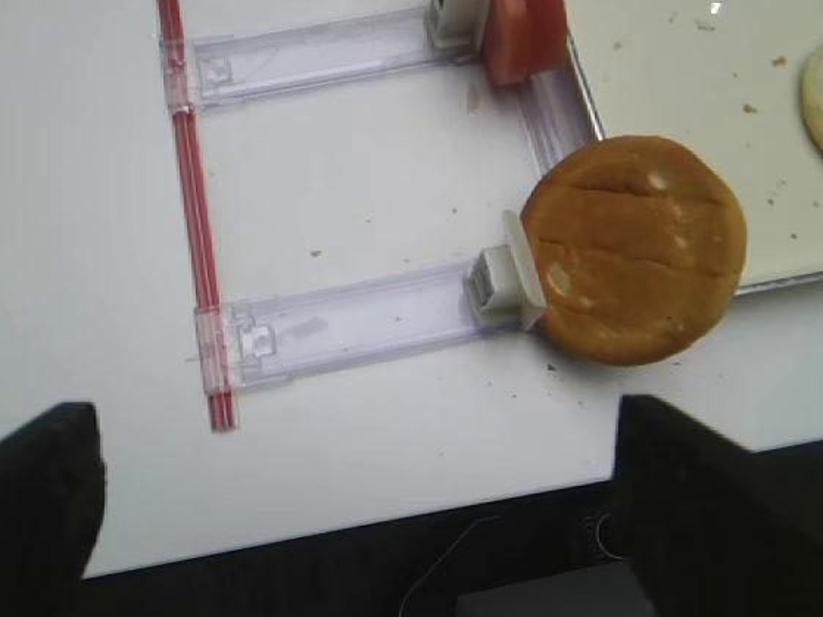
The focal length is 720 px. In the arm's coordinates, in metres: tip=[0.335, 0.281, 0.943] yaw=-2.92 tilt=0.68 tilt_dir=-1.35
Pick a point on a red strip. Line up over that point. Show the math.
Red strip: at (170, 15)
Where the gripper would land: (353, 486)
Error right in the image ~ -0.090 m
Error up in the image ~ 0.232 m
Image right, in the arm's axes = (cos(yaw), sin(yaw)) = (cos(-2.92), sin(-2.92)) = (-0.976, -0.220)
Image up, in the arm's axes = (-sin(yaw), cos(yaw)) = (0.220, -0.976)
Move = error right * image right + error up * image up = -0.090 * (-0.976, -0.220) + 0.232 * (0.220, -0.976) = (0.139, -0.207) m
Target = tip + move = (0.335, 0.281) + (0.139, -0.207) = (0.474, 0.074) m
Distance to move = sqrt(0.139**2 + (-0.207)**2) = 0.249 m
Lined up before moving (within 0.02 m)? 0.249 >= 0.02, so no
